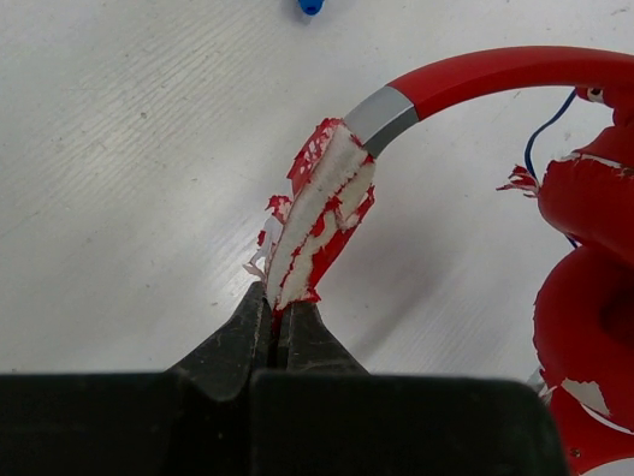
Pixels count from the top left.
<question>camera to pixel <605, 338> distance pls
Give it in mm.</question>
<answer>About 163 mm from the camera.</answer>
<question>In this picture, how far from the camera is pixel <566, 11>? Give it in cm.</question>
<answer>Roughly 32.8 cm.</answer>
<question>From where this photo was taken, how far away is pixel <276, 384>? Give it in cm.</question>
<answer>Looks like 3.5 cm.</answer>
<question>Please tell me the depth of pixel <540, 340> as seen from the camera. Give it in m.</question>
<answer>Pixel <540, 340> sits about 0.176 m away.</answer>
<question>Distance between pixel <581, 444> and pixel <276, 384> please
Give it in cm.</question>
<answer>That's roughly 19.6 cm.</answer>
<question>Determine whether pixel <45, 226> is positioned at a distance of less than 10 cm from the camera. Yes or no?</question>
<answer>No</answer>
